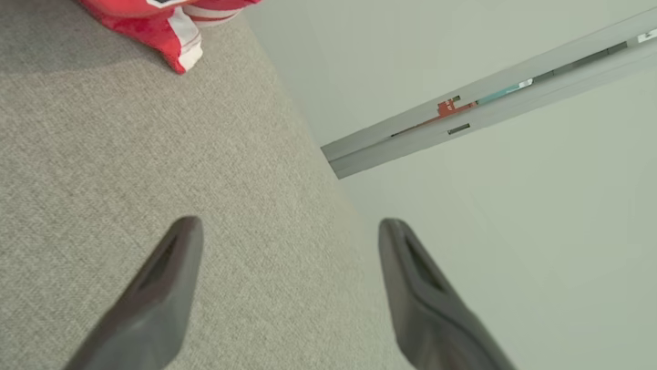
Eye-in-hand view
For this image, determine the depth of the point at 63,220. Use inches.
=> 6.2 in
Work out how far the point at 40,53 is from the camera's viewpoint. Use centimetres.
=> 17.4 cm
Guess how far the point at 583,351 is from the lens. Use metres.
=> 0.967 m
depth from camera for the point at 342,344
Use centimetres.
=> 32.6 cm
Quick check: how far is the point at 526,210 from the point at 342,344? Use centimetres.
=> 59.3 cm
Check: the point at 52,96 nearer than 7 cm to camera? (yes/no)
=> no
